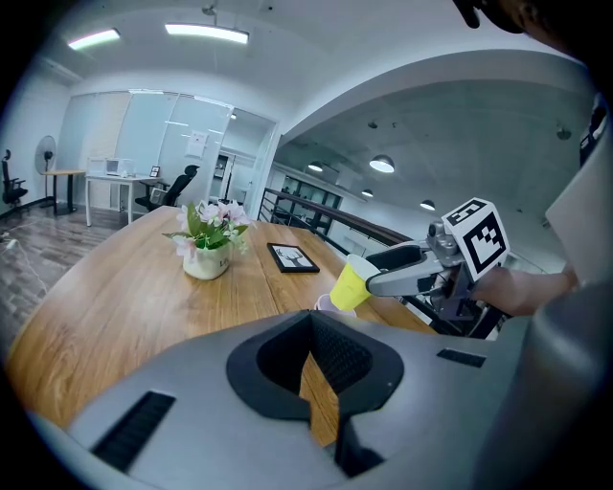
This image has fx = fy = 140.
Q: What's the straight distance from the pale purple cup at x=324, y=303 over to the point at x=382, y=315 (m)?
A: 0.261
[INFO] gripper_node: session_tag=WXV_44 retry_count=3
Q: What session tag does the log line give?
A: The session tag is WXV_44.
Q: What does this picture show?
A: A fisheye view of an office shows a wooden table with a potted flower arrangement, a framed picture and cups, with a gripper in the foreground and another holding a cup.
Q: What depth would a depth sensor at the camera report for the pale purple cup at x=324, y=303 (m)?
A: 0.261
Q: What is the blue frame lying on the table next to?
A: The frame on the table is black, not blue, and it lies near the flower pot.
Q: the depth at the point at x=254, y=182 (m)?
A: 3.252
